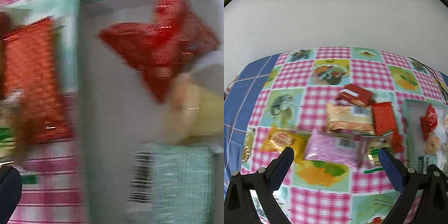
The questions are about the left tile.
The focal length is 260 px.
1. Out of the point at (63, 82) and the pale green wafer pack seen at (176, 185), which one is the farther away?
point at (63, 82)
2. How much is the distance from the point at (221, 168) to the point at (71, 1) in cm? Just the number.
21.6
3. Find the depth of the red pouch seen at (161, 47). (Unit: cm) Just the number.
17.0
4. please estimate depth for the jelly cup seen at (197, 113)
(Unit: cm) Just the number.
15.8
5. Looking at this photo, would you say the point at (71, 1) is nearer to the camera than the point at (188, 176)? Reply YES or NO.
NO
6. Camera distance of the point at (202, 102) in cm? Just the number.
15.9
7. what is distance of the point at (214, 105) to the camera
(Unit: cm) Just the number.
16.5
